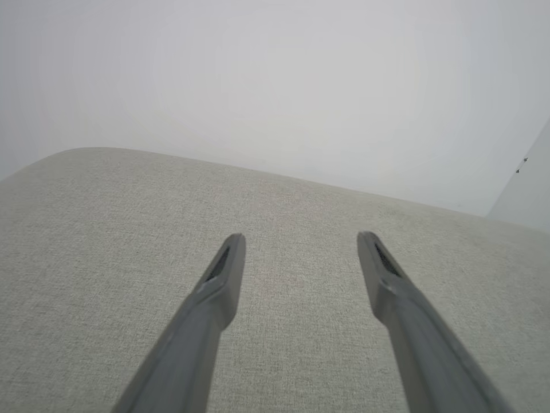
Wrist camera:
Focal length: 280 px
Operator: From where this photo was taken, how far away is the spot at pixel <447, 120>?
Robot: 64.5 centimeters.
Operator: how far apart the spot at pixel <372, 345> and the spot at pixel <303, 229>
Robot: 16.1 centimeters.
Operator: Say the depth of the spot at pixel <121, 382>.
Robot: 19.7 centimeters.
